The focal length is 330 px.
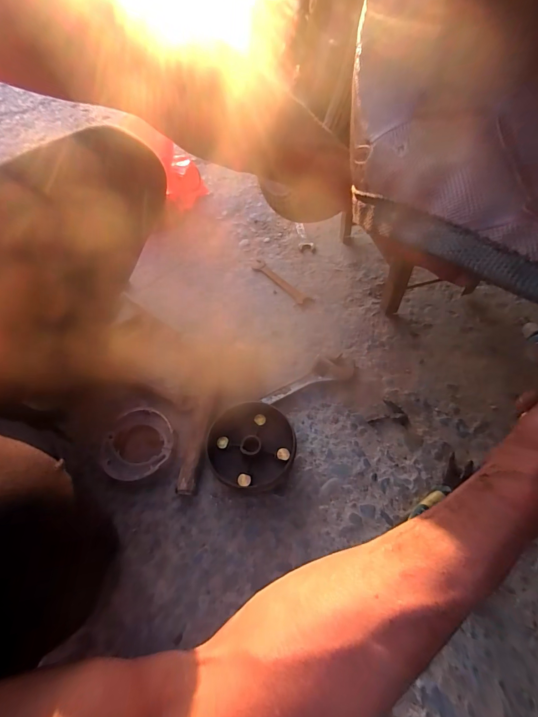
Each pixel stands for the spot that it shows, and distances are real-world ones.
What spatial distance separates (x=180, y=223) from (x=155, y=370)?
50.2 centimetres

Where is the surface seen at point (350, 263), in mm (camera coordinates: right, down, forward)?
(197, -230, 786)

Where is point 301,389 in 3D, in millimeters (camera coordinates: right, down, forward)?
(60, 57, 596)

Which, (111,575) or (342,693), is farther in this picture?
(111,575)

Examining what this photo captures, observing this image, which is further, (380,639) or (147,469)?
(147,469)

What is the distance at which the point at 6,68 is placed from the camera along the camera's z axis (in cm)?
21.4

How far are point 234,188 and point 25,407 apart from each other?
2.718ft

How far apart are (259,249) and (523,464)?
29.73 inches

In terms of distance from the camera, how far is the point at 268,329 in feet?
2.269

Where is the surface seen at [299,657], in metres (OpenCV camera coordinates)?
(0.017, 0.161, 0.176)

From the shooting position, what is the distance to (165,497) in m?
0.515

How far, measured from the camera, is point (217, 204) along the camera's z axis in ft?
3.164

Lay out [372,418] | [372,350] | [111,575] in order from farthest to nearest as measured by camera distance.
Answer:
[372,350]
[372,418]
[111,575]

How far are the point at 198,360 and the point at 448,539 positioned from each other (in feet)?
1.709

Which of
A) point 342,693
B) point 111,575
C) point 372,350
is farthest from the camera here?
point 372,350

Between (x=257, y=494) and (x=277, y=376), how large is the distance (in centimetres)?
21.2

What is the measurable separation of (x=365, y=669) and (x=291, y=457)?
337mm

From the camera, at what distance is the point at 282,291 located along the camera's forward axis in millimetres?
745

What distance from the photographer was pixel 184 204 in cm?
93.6

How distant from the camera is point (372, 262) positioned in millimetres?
782

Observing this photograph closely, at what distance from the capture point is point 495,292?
0.693 meters

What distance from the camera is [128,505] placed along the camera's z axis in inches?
20.09

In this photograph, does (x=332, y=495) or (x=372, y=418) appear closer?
(x=332, y=495)
